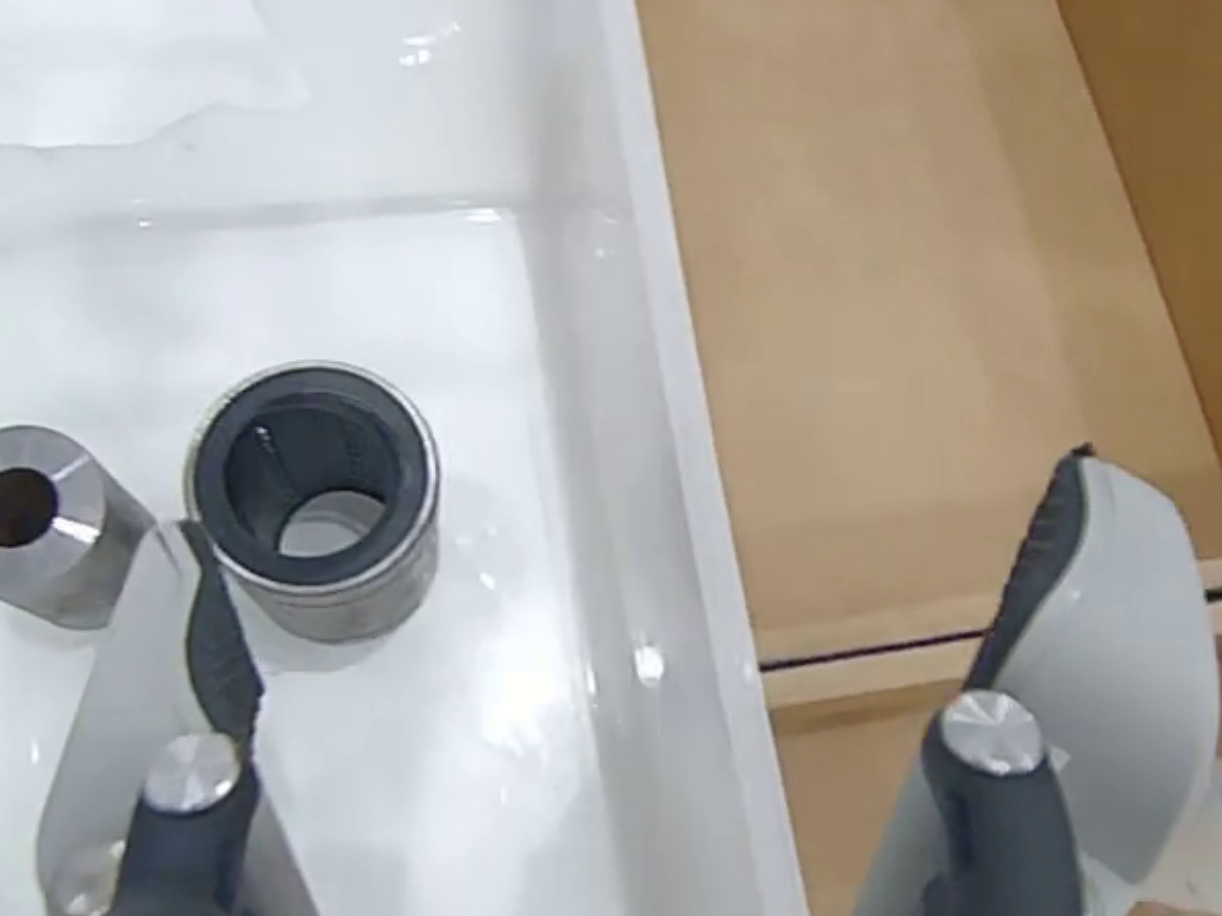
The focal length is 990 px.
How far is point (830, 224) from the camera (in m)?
0.32
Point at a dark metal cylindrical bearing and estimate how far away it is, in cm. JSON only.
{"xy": [313, 469], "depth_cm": 25.0}
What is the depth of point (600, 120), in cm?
22.3
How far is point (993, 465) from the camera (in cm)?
30.6
